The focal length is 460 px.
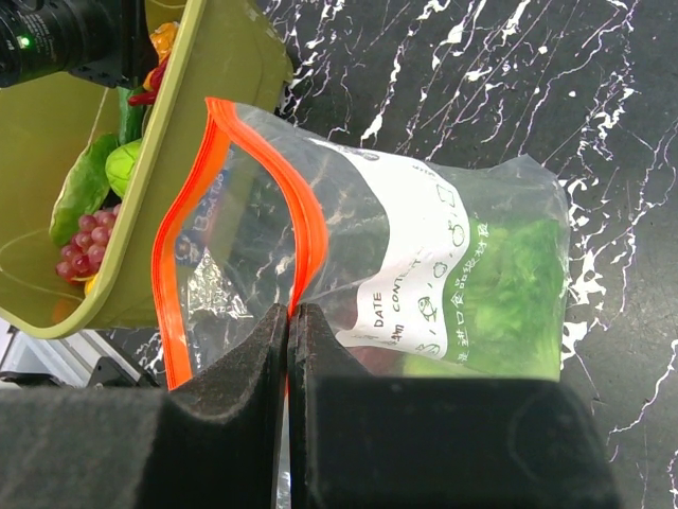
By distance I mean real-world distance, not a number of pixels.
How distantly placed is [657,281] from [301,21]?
42.8cm

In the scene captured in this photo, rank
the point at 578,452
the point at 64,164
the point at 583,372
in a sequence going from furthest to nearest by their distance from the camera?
the point at 64,164
the point at 583,372
the point at 578,452

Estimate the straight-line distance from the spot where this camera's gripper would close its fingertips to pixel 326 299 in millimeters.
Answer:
12

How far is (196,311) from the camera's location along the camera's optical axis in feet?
0.654

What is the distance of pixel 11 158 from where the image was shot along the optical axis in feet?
1.584

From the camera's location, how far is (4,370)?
66.2cm

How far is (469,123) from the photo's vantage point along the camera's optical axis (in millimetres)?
401

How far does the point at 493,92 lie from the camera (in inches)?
15.67

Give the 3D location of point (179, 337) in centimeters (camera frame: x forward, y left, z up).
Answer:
(19.9, 7.1, -3.7)

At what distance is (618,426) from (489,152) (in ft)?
0.731

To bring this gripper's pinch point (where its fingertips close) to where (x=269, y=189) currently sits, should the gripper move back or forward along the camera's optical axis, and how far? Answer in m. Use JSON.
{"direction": "forward", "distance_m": 0.043}

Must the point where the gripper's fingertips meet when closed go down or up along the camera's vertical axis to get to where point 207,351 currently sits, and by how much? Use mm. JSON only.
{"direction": "down", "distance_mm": 24}

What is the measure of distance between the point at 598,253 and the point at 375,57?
27.5cm

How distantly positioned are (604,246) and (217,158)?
0.937 ft

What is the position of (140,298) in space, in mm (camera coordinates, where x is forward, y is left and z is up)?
(369, 164, -36)

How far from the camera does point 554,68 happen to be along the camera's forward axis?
378mm

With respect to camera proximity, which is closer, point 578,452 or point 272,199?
point 578,452

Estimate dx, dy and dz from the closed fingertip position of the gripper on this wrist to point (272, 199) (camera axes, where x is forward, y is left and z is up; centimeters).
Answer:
(4.4, 1.2, 4.2)

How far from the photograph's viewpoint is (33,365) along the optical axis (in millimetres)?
632

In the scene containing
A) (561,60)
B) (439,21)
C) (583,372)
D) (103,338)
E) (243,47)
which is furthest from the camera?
(103,338)

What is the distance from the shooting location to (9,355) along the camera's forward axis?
0.662 metres

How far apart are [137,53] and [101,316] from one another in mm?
240

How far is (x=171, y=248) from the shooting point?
7.76 inches

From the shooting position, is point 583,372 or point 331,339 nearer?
point 331,339

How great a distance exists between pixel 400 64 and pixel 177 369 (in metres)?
0.364

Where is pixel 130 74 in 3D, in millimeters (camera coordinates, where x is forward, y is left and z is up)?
(412, 192, 165)

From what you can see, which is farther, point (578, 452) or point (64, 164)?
point (64, 164)
